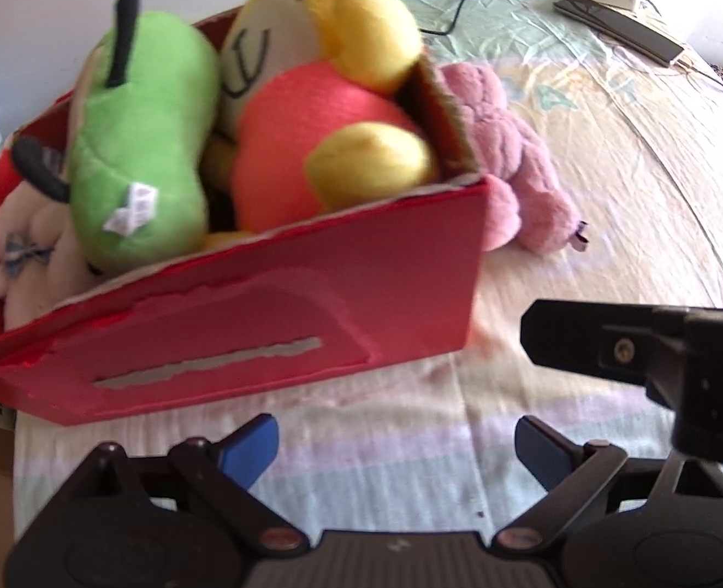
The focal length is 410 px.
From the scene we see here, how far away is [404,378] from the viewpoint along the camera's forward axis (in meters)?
0.209

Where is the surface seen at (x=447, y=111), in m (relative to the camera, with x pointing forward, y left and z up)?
(0.116, -0.025, 0.057)

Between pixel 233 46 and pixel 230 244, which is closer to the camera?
pixel 230 244

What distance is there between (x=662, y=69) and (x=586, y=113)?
0.170 metres

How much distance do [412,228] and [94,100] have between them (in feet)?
0.430

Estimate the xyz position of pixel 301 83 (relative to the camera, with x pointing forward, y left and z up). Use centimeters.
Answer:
(14.2, 2.5, 8.2)

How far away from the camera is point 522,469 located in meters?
0.177

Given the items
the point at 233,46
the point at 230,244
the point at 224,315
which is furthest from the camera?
the point at 233,46

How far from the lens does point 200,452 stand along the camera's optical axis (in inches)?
3.50

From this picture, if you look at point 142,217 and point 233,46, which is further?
point 233,46

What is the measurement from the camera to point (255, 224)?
0.159 metres

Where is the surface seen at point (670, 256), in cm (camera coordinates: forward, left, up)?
(21.2, -20.2, 2.9)

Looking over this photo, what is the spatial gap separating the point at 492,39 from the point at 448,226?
357 millimetres

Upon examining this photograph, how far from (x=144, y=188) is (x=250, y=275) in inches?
1.98

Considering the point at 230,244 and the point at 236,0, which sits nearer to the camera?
the point at 230,244

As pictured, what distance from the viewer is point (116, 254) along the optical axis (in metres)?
0.123

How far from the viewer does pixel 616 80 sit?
0.978 ft

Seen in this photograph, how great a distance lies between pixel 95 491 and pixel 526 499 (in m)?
0.182

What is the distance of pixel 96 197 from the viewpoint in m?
0.116

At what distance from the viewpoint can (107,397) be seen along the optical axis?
0.613 feet

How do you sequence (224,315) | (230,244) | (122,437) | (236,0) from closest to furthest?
1. (230,244)
2. (224,315)
3. (122,437)
4. (236,0)

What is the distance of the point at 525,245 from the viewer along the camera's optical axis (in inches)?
8.74

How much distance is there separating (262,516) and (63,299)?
17.5cm
